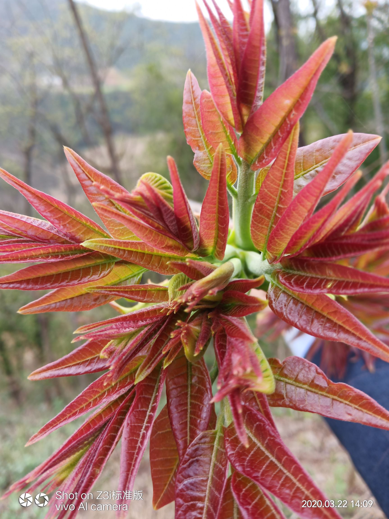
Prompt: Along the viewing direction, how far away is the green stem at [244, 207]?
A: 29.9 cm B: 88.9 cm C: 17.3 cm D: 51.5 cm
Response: C

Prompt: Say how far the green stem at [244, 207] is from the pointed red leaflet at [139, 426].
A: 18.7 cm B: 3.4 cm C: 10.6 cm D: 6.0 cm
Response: C

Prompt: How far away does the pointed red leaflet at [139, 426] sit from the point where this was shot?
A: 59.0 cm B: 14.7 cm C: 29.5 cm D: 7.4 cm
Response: B

